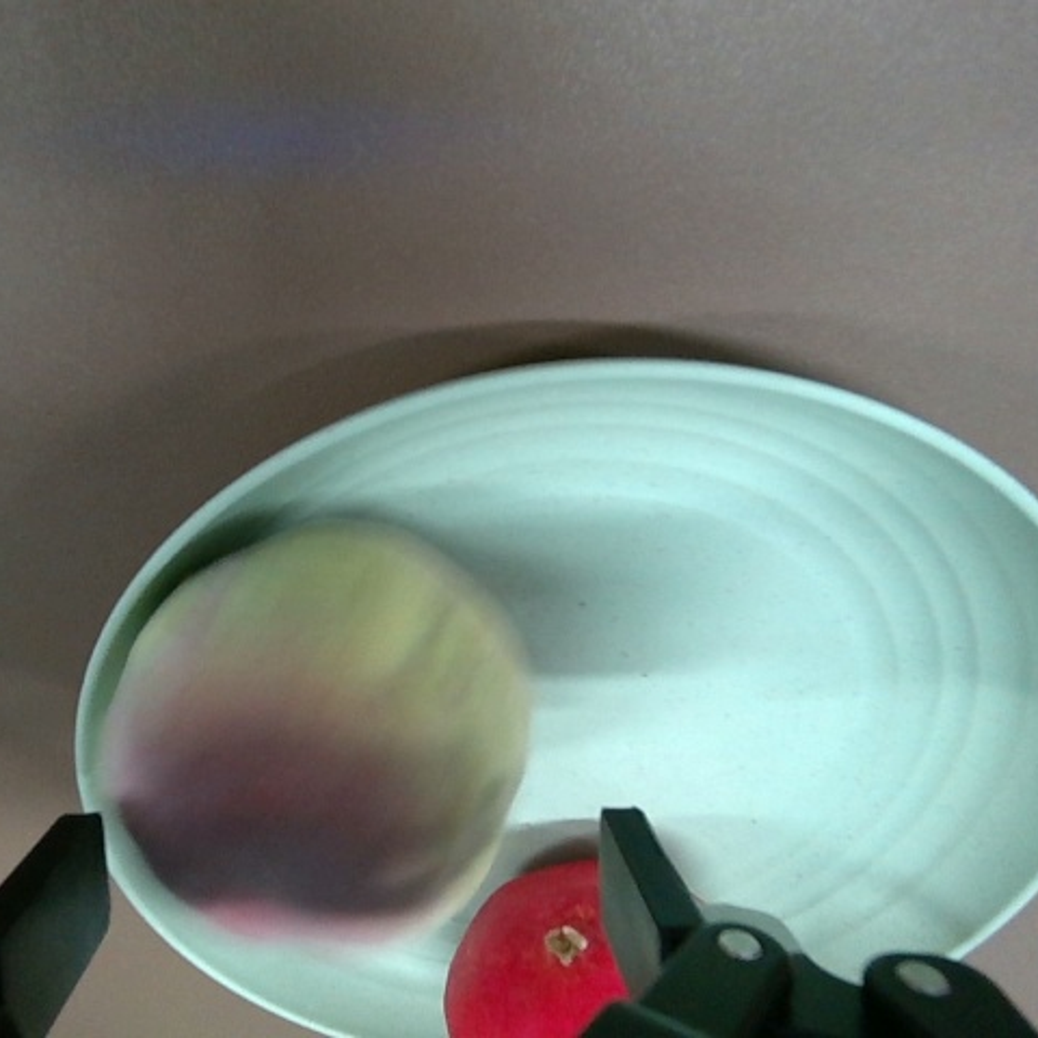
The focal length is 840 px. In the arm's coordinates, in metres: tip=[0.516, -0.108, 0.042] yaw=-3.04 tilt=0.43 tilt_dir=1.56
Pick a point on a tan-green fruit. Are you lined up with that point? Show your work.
Tan-green fruit: pixel (321, 725)
Where the gripper would land: (354, 827)
Error right in the picture: about -0.003 m
Error up in the picture: about 0.040 m
Picture right, in the arm's axes = (cos(yaw), sin(yaw)) = (cos(-3.04), sin(-3.04)) = (-0.995, -0.101)
Picture up, in the arm's axes = (-sin(yaw), cos(yaw)) = (0.101, -0.995)
Move = error right * picture right + error up * picture up = -0.003 * (-0.995, -0.101) + 0.040 * (0.101, -0.995) = (0.007, -0.039) m
Goal = tip + move = (0.516, -0.108) + (0.007, -0.039) = (0.523, -0.147) m
Distance to move = sqrt(0.007^2 + (-0.039)^2) = 0.040 m
Lined up (within 0.02 m)? 0.040 >= 0.02, so no
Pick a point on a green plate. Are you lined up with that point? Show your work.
Green plate: pixel (792, 651)
Where the gripper would land: (354, 827)
Error right in the picture: about 0.095 m
Error up in the picture: about 0.014 m
Picture right, in the arm's axes = (cos(yaw), sin(yaw)) = (cos(-3.04), sin(-3.04)) = (-0.995, -0.101)
Picture up, in the arm's axes = (-sin(yaw), cos(yaw)) = (0.101, -0.995)
Move = error right * picture right + error up * picture up = 0.095 * (-0.995, -0.101) + 0.014 * (0.101, -0.995) = (-0.093, -0.024) m
Goal = tip + move = (0.516, -0.108) + (-0.093, -0.024) = (0.423, -0.132) m
Distance to move = sqrt((-0.093)^2 + (-0.024)^2) = 0.096 m
Lined up (within 0.02 m)? 0.096 >= 0.02, so no
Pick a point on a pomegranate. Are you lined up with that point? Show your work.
Pomegranate: pixel (546, 974)
Where the gripper would land: (354, 827)
Error right in the picture: about 0.042 m
Error up in the picture: about -0.053 m
Picture right, in the arm's axes = (cos(yaw), sin(yaw)) = (cos(-3.04), sin(-3.04)) = (-0.995, -0.101)
Picture up, in the arm's axes = (-sin(yaw), cos(yaw)) = (0.101, -0.995)
Move = error right * picture right + error up * picture up = 0.042 * (-0.995, -0.101) + (-0.053) * (0.101, -0.995) = (-0.047, 0.048) m
Goal = tip + move = (0.516, -0.108) + (-0.047, 0.048) = (0.469, -0.060) m
Distance to move = sqrt((-0.047)^2 + 0.048^2) = 0.067 m
Lined up (within 0.02 m)? 0.067 >= 0.02, so no
